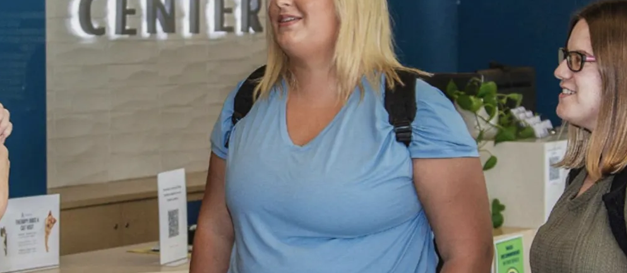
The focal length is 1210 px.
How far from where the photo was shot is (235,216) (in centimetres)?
218

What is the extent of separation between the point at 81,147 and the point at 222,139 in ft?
11.4

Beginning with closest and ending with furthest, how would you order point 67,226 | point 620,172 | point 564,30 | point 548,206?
point 620,172 < point 548,206 < point 67,226 < point 564,30

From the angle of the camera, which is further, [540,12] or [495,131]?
[540,12]

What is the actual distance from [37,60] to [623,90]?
12.7 ft

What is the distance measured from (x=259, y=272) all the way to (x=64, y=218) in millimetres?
3224

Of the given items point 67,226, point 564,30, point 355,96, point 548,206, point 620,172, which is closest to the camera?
point 620,172

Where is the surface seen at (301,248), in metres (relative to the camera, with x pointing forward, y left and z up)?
(2.08, 0.02, -0.19)

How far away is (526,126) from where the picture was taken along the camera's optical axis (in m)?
4.25

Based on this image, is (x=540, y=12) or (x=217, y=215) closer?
(x=217, y=215)

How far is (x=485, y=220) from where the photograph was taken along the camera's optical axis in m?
2.16

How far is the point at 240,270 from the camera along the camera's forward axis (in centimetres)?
217

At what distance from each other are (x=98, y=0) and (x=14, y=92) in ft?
2.29

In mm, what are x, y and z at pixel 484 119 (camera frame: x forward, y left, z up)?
(4188, -586, 60)

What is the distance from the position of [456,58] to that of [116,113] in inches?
111

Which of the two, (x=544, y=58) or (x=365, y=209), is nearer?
(x=365, y=209)

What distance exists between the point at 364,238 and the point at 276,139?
0.77ft

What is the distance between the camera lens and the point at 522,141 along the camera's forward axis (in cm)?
415

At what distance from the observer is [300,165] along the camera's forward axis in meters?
2.08

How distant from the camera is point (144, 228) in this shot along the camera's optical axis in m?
5.61

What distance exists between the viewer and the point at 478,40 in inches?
308

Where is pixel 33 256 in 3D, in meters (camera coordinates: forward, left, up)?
(3.37, 0.78, -0.34)

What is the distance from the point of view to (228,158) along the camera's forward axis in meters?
2.24
